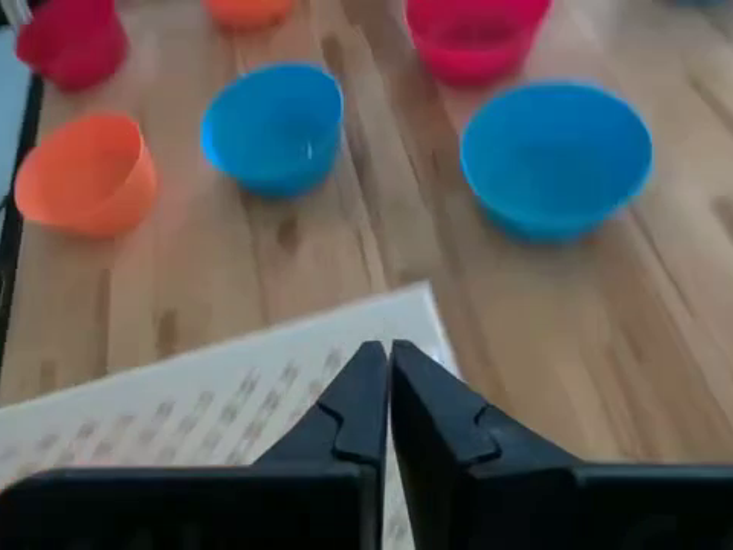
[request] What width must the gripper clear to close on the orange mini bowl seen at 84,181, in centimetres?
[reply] My estimate is 12.0 cm.
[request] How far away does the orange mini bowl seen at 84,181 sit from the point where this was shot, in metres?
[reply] Depth: 0.461 m.
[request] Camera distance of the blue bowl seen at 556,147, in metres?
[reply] 0.375 m or so.
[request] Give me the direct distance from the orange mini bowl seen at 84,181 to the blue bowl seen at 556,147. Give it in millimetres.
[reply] Close to 412 mm.
